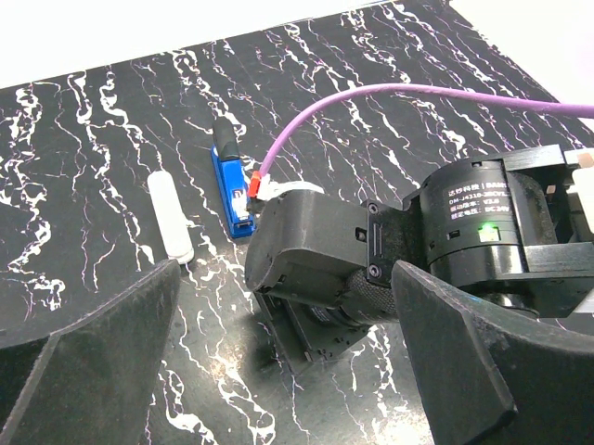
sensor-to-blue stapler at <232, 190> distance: 440 mm
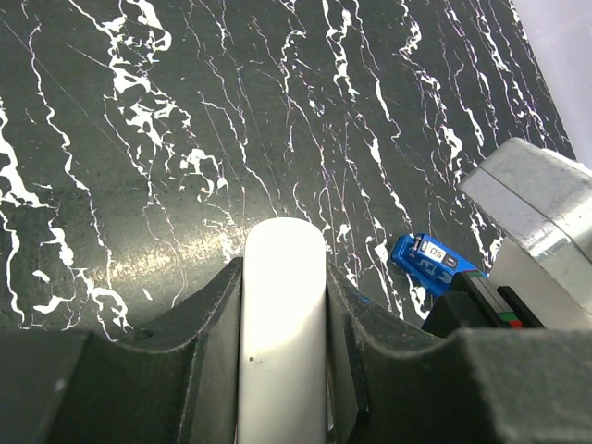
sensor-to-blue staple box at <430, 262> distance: 348 mm
